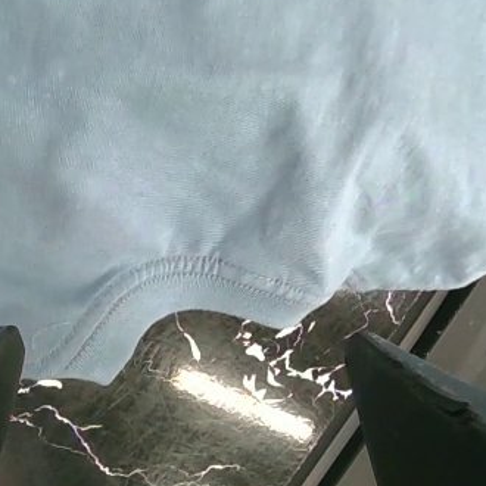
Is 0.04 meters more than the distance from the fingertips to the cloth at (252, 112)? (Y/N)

N

